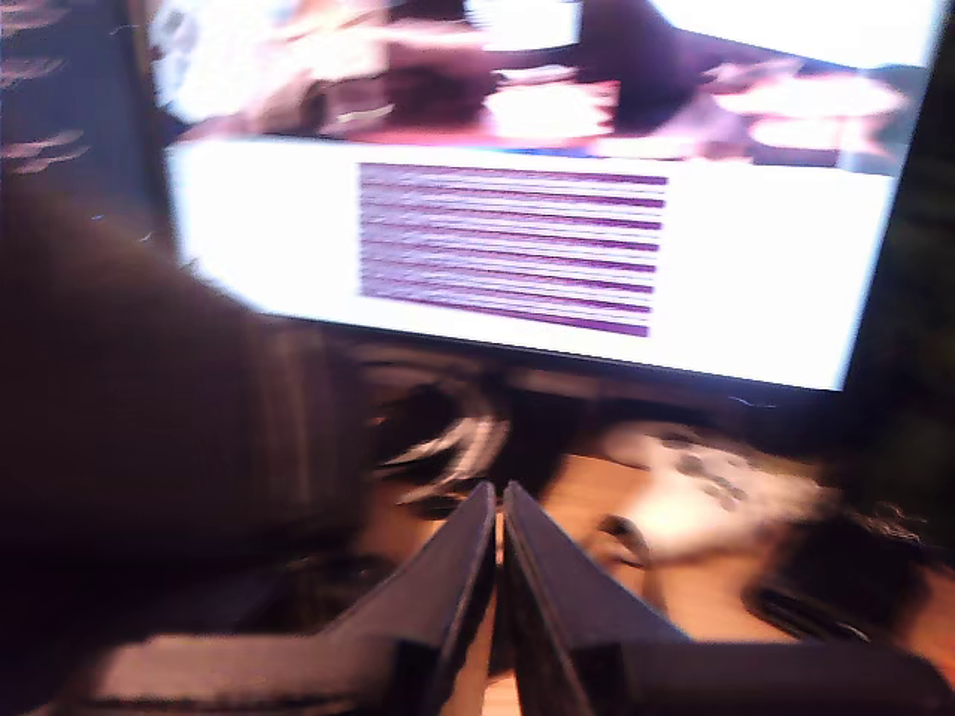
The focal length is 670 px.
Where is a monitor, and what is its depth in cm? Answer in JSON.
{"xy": [631, 182], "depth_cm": 46.2}
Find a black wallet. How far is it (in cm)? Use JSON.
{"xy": [846, 582], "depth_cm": 43.7}
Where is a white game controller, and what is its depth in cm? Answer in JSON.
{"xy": [708, 500], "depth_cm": 48.8}
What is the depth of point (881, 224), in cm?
41.9
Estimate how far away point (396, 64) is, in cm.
49.7
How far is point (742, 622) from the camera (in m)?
0.44
